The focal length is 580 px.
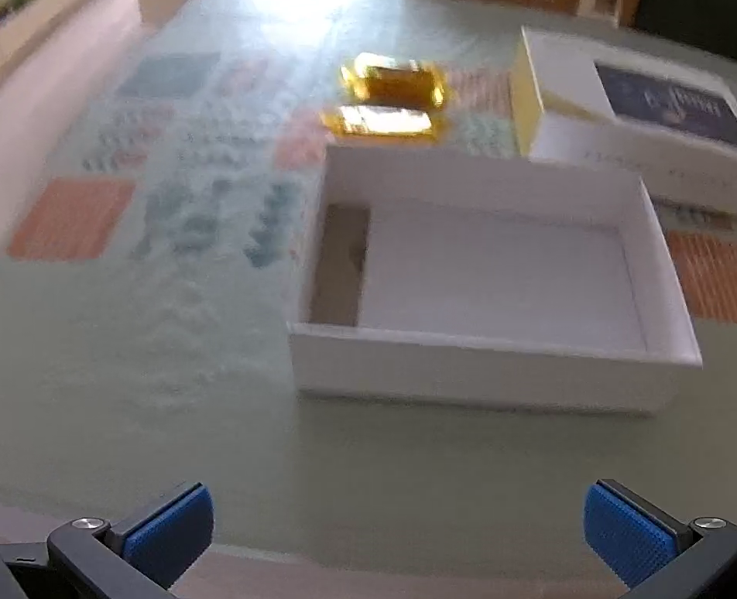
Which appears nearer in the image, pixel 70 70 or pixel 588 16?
pixel 588 16

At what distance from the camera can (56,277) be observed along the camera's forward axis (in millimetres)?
418

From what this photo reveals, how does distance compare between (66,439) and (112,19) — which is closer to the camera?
(66,439)

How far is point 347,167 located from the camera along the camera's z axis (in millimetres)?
435

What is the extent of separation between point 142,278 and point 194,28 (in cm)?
44.2

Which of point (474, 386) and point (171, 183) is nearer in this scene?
point (474, 386)

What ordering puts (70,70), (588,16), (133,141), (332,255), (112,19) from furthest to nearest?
(112,19) > (70,70) > (588,16) > (133,141) > (332,255)

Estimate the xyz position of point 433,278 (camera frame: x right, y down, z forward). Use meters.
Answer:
(0.047, -0.016, 0.417)

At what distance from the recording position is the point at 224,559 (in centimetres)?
29.7

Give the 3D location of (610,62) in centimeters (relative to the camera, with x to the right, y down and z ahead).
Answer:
(24.9, -25.6, 53.7)

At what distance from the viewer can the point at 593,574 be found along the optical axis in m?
0.294

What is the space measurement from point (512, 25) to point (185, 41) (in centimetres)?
43.8

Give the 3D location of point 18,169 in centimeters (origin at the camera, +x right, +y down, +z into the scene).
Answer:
(-121.1, -47.7, 171.3)

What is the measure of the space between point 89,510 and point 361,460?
173 millimetres

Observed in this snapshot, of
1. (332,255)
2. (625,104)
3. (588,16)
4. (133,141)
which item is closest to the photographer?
(332,255)

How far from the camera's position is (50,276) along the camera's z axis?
1.375 feet

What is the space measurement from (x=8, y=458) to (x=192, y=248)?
212 millimetres

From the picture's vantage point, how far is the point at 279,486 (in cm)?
32.6

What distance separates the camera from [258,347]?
386 millimetres

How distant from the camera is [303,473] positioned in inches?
13.06

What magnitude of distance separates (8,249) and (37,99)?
2.012 metres

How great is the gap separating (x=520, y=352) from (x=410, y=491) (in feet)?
0.341

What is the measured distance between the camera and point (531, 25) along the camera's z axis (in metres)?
0.734
